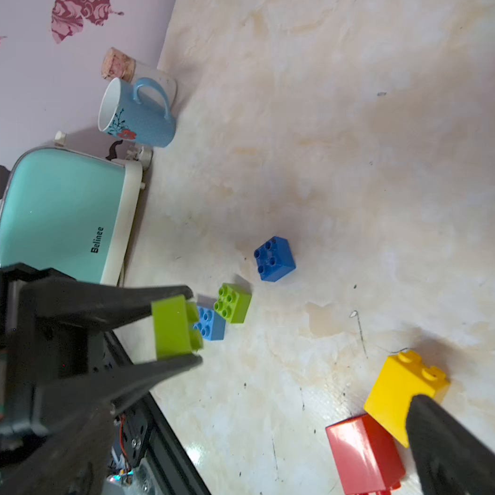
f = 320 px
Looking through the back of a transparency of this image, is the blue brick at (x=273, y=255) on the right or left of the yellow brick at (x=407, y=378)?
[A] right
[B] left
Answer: A
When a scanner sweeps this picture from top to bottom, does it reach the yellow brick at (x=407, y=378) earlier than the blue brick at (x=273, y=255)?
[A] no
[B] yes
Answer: A
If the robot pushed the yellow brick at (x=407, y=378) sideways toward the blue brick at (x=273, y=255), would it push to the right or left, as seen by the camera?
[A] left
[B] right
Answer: A
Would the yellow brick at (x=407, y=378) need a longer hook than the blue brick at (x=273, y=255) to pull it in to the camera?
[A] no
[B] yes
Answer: A
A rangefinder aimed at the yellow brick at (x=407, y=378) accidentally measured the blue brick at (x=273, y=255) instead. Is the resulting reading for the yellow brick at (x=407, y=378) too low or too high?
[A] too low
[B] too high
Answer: B
